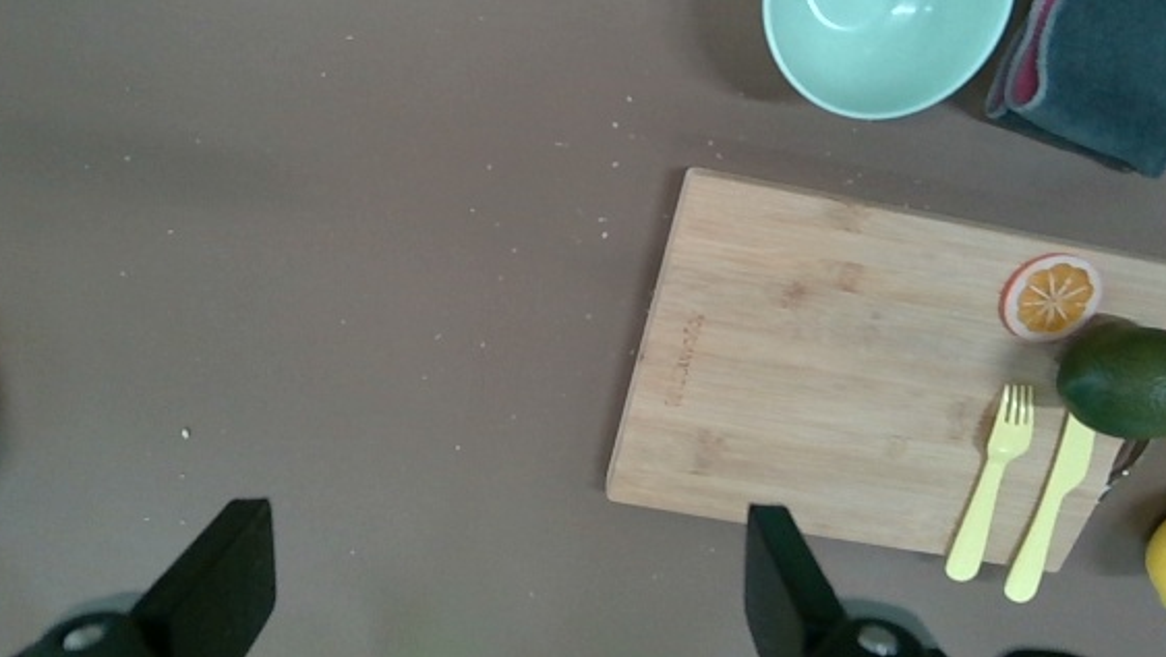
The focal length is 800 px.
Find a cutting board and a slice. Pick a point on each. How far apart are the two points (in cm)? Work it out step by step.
Cutting board: at (825, 363), depth ≈ 50.3 cm
Slice: at (1051, 295), depth ≈ 47.8 cm
Offset in the image plane ≈ 13.6 cm
Depth offset = 50.3 − 47.8 = 2.5 cm
Distance = √(offset in the image plane² + depth offset²) = √(13.6² + 2.5²) = 13.8 cm
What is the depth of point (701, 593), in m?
0.59
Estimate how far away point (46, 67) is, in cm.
46.0
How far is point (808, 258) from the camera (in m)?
0.48
